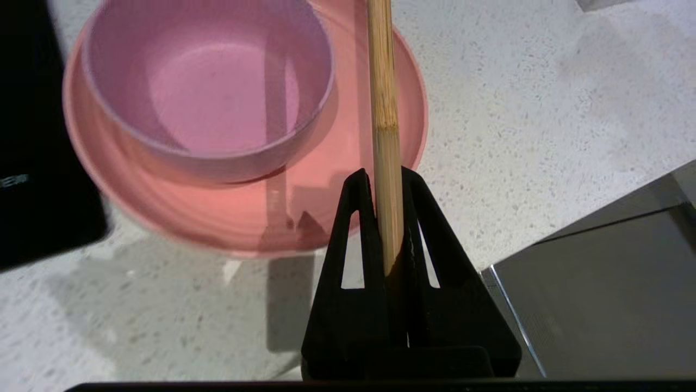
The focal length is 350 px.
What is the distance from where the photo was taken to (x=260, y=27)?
0.214m

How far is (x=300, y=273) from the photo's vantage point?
205 millimetres

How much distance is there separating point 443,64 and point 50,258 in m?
0.279

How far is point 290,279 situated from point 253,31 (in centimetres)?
15.3

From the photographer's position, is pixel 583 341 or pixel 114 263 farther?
pixel 583 341

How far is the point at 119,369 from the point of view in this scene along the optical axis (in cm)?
17.3

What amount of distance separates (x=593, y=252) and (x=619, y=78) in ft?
0.863

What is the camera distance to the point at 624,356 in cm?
48.7

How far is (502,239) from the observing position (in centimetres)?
23.9

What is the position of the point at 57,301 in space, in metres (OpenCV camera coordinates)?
(-0.144, 0.050, 0.176)

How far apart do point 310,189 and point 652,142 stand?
0.976 ft

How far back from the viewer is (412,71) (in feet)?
0.749

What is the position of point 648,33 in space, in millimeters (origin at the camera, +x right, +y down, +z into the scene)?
(293, -162, 333)

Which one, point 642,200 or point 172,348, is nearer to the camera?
point 172,348

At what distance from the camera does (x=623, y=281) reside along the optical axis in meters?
0.450

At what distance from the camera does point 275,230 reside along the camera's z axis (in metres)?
0.198

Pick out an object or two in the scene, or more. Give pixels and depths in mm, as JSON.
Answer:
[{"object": "pink plate", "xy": [217, 223], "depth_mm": 190}, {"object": "pink bowl", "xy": [206, 92], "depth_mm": 215}]

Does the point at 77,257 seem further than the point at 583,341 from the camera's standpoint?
No
